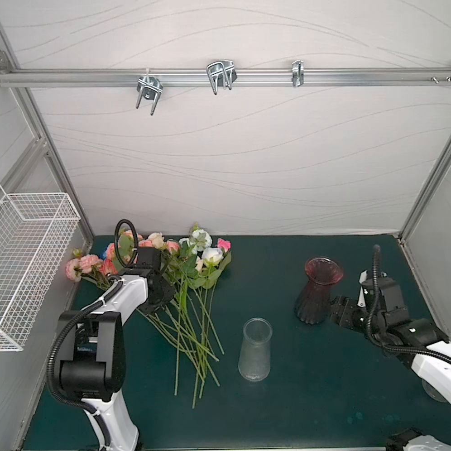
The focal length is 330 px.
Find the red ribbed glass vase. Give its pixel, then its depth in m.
(314, 309), 0.950 m
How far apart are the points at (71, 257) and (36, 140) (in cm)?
38.0
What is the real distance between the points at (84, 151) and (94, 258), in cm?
33.4
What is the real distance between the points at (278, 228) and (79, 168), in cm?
70.9
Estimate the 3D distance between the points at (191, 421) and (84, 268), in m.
0.586
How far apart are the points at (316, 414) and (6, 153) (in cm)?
101.7
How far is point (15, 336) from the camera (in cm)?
58.9
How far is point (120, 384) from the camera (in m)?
0.537
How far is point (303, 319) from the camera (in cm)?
98.9
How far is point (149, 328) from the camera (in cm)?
99.5
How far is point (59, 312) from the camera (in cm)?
52.0
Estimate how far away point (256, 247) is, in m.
1.190
